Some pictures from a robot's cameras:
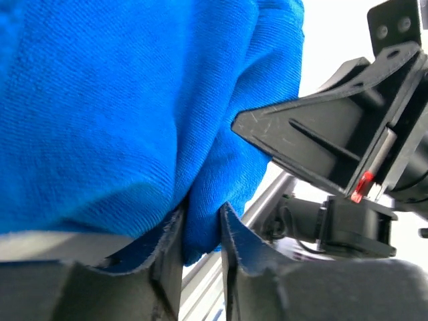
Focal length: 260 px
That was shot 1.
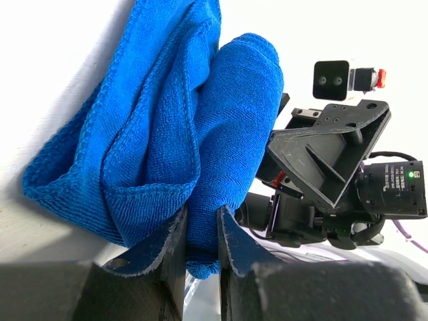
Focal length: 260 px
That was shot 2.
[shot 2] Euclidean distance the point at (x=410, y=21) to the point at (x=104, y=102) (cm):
72.9
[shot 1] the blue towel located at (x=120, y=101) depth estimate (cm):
10.4
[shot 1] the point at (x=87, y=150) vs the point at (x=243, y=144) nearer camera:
point at (x=87, y=150)
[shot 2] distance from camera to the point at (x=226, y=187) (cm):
13.7
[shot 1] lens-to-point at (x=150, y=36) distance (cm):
11.2
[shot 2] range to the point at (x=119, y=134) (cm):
10.4
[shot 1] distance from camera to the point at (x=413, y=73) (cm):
14.5
